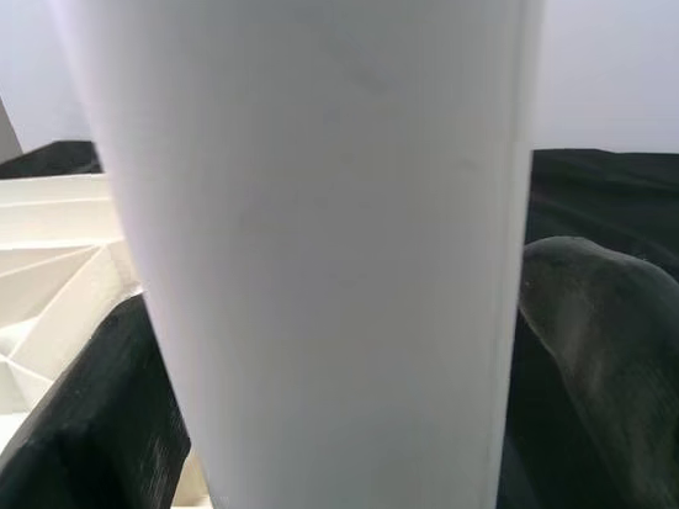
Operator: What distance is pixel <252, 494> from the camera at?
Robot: About 6.5 cm.
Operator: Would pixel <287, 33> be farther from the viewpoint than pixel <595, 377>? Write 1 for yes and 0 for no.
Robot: 0
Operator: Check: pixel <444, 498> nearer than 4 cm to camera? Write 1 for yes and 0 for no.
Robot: 0
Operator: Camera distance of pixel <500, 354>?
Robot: About 6.3 cm.
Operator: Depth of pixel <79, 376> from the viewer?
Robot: About 6.3 cm.
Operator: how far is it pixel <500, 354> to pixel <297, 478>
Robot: About 3.0 cm.
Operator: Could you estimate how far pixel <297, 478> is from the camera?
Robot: About 6.3 cm.
